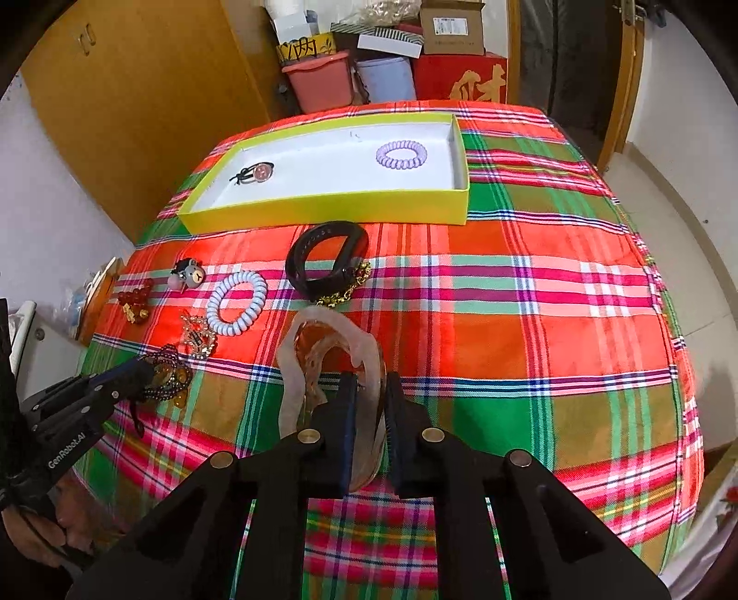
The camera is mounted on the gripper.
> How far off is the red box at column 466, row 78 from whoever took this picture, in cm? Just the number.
77.4
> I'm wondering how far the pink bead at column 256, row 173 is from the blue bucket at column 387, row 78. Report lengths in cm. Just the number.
81.0
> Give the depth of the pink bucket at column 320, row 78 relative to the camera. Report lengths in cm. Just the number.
68.5
